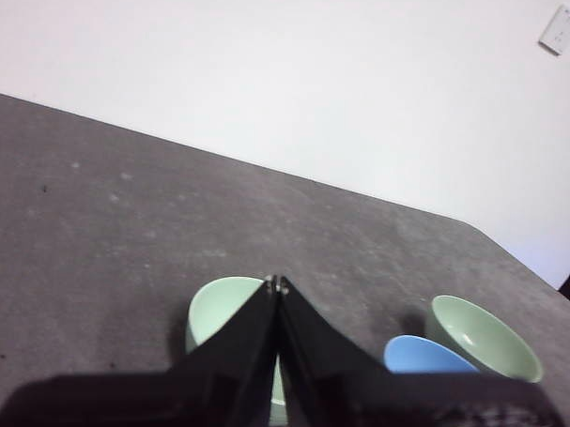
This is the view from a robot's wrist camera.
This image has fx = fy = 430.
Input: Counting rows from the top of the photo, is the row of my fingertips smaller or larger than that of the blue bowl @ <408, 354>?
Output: Smaller
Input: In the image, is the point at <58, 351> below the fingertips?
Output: Yes
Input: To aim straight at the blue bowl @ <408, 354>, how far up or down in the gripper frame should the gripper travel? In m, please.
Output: Down 0.222 m
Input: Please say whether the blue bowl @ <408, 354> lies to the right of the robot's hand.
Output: Yes
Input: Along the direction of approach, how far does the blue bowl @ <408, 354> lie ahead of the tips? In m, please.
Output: About 0.239 m
